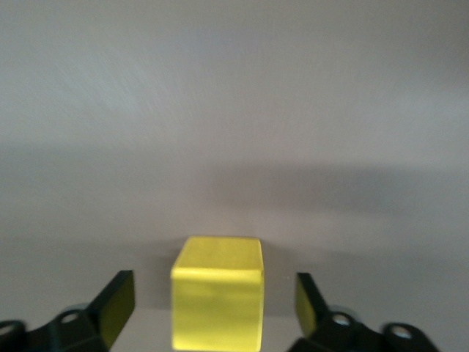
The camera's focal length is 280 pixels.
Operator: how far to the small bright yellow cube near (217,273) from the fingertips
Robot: Around 1.4 centimeters, I'd say.
